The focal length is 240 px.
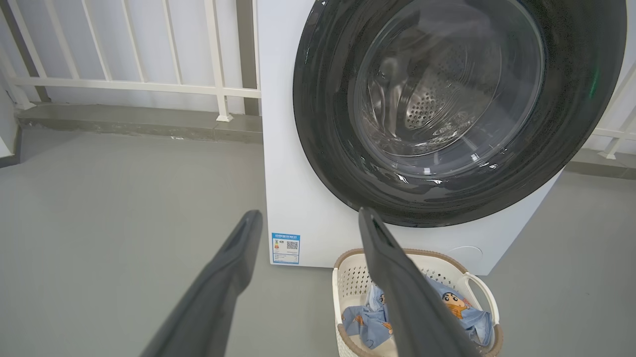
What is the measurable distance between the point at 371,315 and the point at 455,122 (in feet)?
1.341

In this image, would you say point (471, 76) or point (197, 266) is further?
point (197, 266)

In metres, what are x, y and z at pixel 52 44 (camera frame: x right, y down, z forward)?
(-1.194, -0.590, 1.044)

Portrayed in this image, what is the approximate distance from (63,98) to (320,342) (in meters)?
1.730

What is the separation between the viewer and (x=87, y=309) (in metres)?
0.499

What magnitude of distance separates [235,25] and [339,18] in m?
0.893

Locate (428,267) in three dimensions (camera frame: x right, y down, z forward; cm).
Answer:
(24.8, 20.8, 54.4)

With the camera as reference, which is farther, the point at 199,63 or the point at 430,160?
the point at 199,63

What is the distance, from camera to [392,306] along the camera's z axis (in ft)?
0.248

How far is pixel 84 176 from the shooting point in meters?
0.874

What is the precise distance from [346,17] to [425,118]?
241mm

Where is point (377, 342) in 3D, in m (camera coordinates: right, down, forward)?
(0.108, 0.297, 0.430)

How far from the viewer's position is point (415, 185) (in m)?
0.465

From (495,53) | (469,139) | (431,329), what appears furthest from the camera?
(469,139)

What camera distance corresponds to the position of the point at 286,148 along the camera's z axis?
439 millimetres

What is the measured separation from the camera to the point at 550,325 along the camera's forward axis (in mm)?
548

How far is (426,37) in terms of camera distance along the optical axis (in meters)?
0.375

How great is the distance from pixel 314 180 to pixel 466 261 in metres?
0.441

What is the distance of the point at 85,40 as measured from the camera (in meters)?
1.038

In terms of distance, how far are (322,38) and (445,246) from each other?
51.6 cm

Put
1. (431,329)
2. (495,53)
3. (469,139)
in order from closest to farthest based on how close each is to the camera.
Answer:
(431,329)
(495,53)
(469,139)

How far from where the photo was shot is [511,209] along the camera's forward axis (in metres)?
0.511

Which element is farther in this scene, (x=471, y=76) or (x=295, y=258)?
(x=295, y=258)
